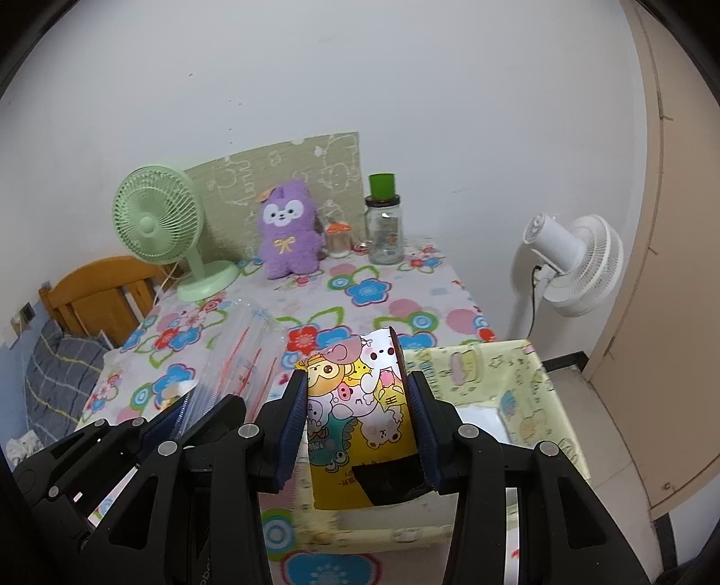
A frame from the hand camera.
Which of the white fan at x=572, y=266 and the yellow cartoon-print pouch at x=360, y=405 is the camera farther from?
white fan
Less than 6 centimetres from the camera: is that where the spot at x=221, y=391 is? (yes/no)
no
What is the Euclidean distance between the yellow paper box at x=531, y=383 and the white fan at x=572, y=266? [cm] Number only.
53.4
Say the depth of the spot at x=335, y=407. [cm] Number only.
10.7
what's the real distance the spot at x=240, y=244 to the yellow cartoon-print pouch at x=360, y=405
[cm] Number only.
69.6
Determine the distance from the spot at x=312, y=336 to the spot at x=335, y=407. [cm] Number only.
31.9
